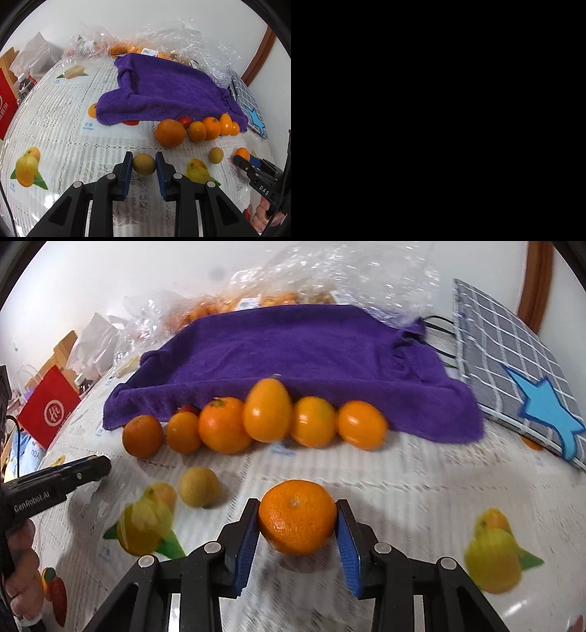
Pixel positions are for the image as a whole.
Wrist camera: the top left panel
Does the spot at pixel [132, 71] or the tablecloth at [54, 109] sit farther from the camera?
the spot at pixel [132, 71]

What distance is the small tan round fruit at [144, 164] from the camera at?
10.3cm

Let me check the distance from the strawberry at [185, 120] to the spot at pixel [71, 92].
21.9cm

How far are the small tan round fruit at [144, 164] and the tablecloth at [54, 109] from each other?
17.6cm

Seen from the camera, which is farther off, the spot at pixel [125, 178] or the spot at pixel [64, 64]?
the spot at pixel [64, 64]

